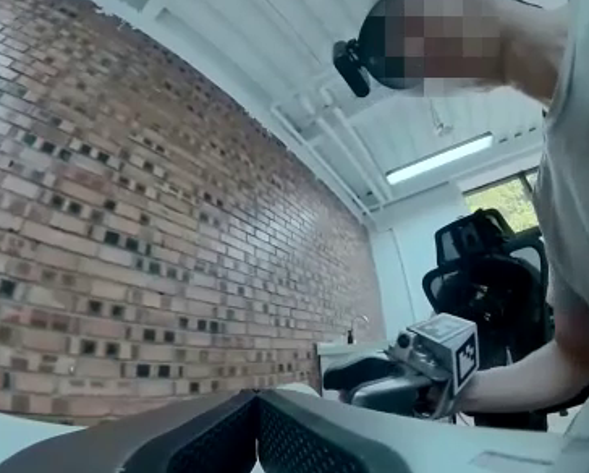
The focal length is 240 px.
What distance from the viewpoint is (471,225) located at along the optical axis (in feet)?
2.952

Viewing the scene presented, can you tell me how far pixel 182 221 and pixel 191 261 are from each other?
7.11 inches

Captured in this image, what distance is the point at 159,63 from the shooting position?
1.147 m

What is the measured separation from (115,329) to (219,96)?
159.4cm

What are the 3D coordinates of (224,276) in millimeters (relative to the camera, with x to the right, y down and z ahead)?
(-315, 178, 1059)

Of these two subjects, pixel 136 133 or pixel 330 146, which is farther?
pixel 330 146

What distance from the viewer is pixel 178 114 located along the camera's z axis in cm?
115.2

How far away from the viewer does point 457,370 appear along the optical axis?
22.9 cm

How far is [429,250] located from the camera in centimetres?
305.2

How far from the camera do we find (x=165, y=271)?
0.820 meters

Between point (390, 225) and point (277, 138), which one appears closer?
point (277, 138)

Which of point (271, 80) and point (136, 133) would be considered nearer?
point (136, 133)

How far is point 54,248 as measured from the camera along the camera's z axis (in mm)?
509

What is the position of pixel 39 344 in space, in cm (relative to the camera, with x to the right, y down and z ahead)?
(-66.1, 27.7, 39.4)

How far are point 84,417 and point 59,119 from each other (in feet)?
3.336

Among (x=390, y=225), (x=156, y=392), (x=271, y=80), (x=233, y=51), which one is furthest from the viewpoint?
(x=390, y=225)

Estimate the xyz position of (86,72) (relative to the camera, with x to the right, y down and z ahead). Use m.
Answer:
(-0.867, -0.762, 0.739)

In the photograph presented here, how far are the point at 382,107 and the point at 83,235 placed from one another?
2505mm

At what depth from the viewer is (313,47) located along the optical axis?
1793mm

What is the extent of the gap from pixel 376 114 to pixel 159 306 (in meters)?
2.651

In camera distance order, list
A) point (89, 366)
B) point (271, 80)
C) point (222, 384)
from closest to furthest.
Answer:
point (89, 366), point (222, 384), point (271, 80)

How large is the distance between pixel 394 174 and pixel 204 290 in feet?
7.831

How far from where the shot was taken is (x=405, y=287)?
304.5 centimetres
